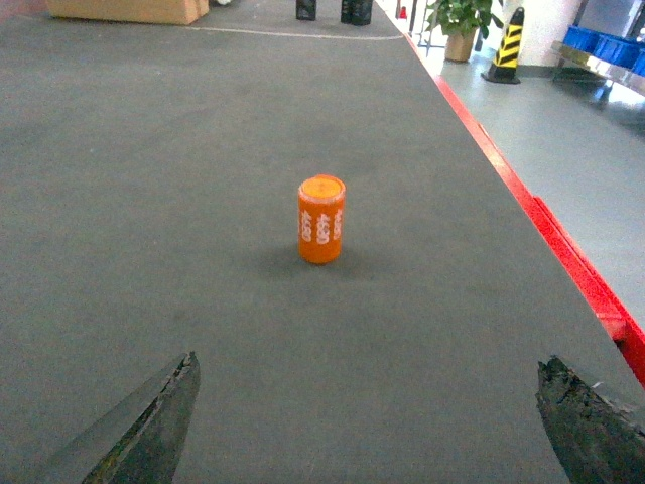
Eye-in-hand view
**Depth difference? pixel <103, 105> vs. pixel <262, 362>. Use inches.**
17.0 in

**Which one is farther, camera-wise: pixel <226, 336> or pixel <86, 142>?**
pixel <86, 142>

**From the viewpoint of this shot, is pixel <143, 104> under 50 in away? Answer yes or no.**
yes

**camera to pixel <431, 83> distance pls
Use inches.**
38.4 in

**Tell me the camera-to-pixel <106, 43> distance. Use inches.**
44.9 in

